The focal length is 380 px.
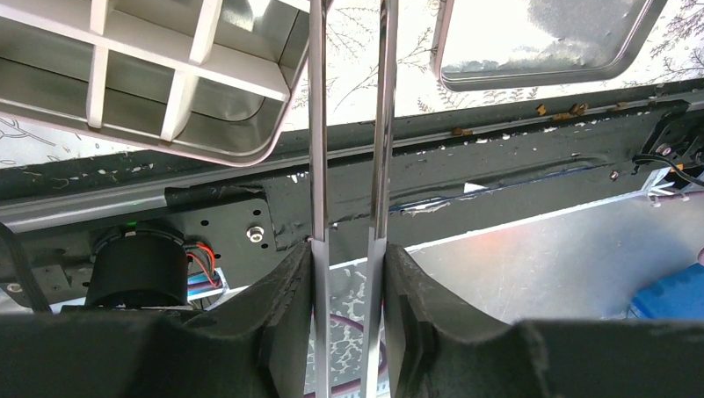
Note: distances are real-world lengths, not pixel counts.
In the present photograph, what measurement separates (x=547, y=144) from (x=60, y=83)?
0.385 meters

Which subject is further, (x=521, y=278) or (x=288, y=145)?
(x=521, y=278)

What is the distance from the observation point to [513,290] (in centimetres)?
54.9

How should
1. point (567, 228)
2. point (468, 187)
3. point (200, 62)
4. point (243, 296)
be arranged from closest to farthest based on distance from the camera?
point (243, 296) → point (200, 62) → point (468, 187) → point (567, 228)

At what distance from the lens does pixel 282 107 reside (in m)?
0.214

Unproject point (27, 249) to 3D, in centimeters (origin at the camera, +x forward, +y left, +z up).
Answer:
(26.9, 23.1, -3.6)

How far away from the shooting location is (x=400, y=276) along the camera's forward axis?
0.102 m

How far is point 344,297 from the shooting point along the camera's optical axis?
42.8cm

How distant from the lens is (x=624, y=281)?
0.661m

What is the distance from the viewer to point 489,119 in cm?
35.1

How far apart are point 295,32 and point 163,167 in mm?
144

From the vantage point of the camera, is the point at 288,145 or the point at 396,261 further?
the point at 288,145

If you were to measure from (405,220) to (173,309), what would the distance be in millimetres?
217

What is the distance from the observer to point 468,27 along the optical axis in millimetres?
264

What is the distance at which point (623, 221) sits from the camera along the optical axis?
1.688 ft

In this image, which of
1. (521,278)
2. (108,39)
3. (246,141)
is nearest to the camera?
(108,39)

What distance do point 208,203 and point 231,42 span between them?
0.410ft

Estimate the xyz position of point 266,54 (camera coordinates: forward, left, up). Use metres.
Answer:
(0.232, 0.052, 0.089)

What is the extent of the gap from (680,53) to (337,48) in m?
0.328

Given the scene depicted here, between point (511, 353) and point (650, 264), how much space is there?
2.636 feet

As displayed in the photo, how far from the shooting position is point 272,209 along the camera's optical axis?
31.7 centimetres

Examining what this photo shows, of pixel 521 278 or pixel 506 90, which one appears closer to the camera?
pixel 506 90

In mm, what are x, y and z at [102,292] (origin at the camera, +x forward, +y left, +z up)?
(236, 156, -58)
